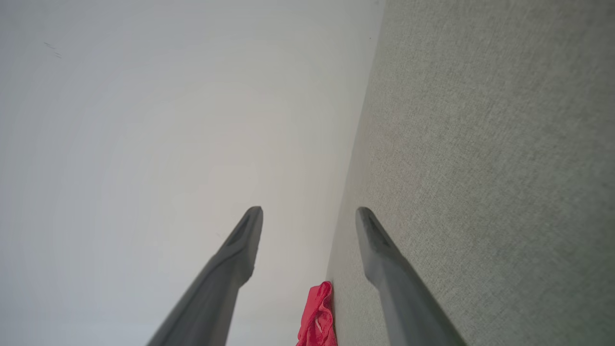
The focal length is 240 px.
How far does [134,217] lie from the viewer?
695 millimetres

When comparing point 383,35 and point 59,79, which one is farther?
point 59,79

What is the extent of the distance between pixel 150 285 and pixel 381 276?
1.027m

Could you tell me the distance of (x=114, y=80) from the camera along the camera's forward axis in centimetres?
51.8

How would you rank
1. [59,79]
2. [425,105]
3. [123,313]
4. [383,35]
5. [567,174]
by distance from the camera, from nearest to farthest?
1. [567,174]
2. [425,105]
3. [383,35]
4. [59,79]
5. [123,313]

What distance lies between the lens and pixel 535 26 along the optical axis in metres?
0.109

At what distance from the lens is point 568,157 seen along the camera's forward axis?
9.6 centimetres

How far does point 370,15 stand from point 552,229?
528 mm

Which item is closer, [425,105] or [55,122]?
[425,105]

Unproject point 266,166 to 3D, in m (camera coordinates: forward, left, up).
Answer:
(0.645, 0.111, 0.014)

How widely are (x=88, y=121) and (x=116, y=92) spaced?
0.111m

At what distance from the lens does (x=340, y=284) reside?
0.425m

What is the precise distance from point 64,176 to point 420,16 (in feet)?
2.864

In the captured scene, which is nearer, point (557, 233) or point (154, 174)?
point (557, 233)

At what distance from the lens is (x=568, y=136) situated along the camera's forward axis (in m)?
0.096

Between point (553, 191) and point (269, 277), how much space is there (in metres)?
0.861

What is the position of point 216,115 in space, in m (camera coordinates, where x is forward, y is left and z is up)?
(0.570, 0.217, 0.136)

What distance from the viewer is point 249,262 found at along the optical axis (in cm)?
8.6

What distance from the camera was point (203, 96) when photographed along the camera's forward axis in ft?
1.799

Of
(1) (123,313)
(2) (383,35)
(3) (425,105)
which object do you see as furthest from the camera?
(1) (123,313)

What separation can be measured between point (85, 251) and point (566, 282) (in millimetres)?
1068

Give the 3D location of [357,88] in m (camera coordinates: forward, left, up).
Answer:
(0.564, -0.117, 0.199)

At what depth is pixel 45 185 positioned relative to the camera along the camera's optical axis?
622 mm
